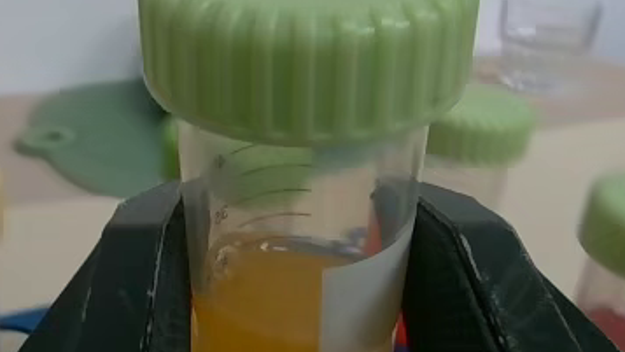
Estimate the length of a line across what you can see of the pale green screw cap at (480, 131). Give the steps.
True size ~ 2.2 cm
Endpoints: (469, 165), (495, 88)
Size in the image = sqrt((495 - 469)**2 + (165 - 88)**2) = 81 px
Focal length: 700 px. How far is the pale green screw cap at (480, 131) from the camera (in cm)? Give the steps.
Depth = focal length * true size / size in the image = 700 * 2.2 / 81 = 19.0 cm
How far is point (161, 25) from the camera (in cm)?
7.2
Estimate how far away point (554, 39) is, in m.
0.641
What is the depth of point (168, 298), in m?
0.080
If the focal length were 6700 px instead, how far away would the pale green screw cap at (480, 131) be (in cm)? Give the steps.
Depth = focal length * true size / size in the image = 6700 * 2.2 / 81 = 182.0 cm
